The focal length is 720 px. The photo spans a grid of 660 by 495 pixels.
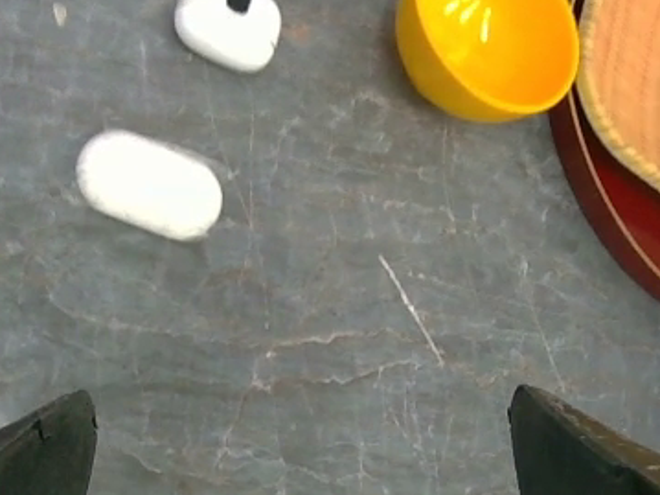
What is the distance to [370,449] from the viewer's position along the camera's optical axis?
36.2cm

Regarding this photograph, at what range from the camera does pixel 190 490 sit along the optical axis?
316mm

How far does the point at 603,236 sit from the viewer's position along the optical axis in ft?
1.550

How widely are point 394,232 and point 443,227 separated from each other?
3.5 cm

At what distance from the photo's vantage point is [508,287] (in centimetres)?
43.3

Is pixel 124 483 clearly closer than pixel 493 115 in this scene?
Yes

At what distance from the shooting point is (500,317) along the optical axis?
1.393ft

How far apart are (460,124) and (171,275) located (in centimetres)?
20.9

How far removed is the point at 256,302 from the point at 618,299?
25.3 cm

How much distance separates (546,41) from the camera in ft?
1.426

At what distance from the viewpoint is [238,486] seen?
0.326 m

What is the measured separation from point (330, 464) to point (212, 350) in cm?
8.2

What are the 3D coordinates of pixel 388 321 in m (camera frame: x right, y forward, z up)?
(0.032, 0.389, -0.040)

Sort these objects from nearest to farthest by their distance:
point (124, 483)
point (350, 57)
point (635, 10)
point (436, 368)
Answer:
point (124, 483) < point (436, 368) < point (350, 57) < point (635, 10)

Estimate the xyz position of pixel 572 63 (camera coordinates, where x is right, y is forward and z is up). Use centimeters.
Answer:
(13.7, 42.2, 10.3)

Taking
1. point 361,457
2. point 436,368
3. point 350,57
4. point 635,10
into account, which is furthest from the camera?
point 635,10

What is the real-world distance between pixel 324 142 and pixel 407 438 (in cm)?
16.6

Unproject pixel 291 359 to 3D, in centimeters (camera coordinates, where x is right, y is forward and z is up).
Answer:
(-1.9, 35.7, -5.6)

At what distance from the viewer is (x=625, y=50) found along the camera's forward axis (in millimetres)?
515

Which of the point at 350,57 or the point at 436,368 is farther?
the point at 350,57

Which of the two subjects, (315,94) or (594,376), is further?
(594,376)

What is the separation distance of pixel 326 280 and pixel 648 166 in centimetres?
23.4

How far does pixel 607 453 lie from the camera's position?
0.106m
